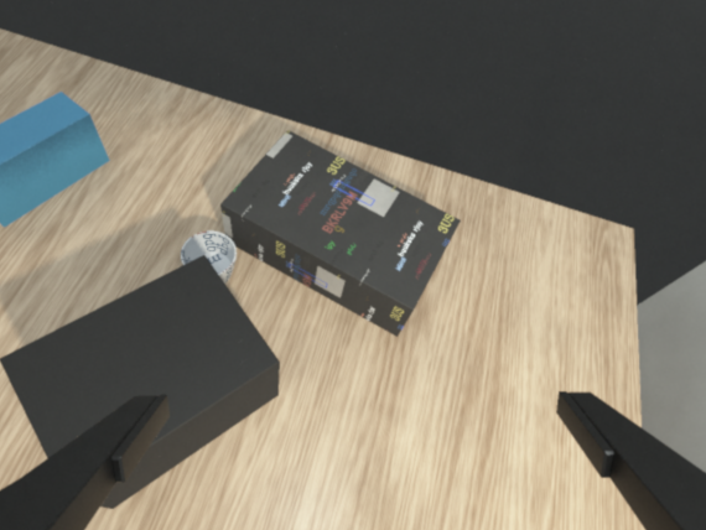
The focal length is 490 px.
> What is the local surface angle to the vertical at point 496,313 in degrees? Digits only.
90
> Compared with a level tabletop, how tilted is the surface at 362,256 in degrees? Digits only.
0
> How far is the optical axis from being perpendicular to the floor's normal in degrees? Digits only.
60
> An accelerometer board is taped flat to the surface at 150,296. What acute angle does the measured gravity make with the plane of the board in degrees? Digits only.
90
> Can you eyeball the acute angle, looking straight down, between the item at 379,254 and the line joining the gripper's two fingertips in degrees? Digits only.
28
